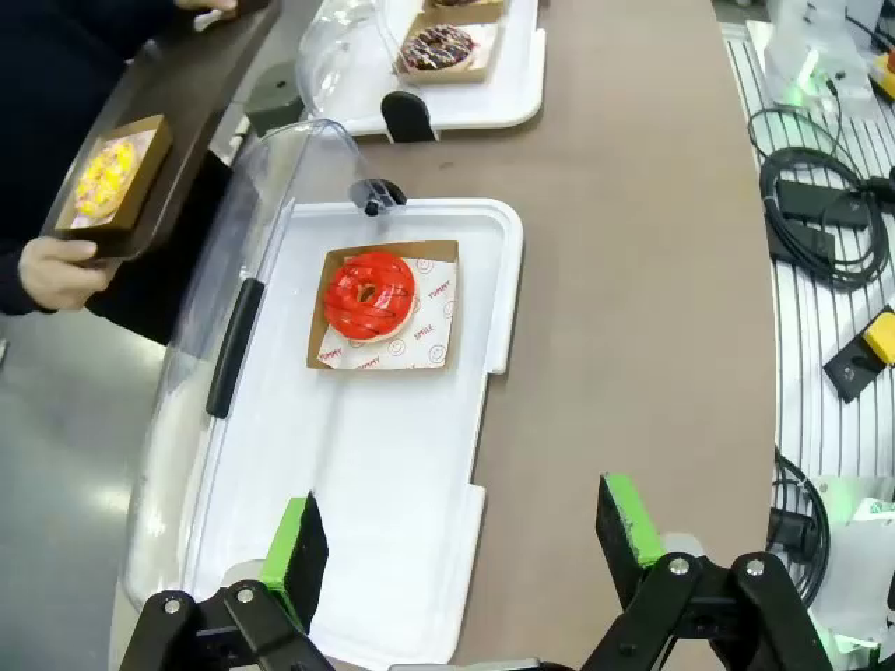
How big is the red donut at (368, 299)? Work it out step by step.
Real span ≈ 9.0 cm
Edges: (341, 332), (402, 261)
Apparent span = √((402 − 341)² + (332 − 261)²) = 94 px
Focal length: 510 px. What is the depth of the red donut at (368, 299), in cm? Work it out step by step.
Distance from the camera = focal length × real span ÷ apparent span = 510 × 9.0 ÷ 94 = 48.8 cm
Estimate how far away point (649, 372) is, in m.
0.428
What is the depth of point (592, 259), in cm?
47.8
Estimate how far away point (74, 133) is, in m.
0.472
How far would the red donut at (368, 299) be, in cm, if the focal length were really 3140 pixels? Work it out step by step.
Distance from the camera = focal length × real span ÷ apparent span = 3140 × 9.0 ÷ 94 = 300.6 cm
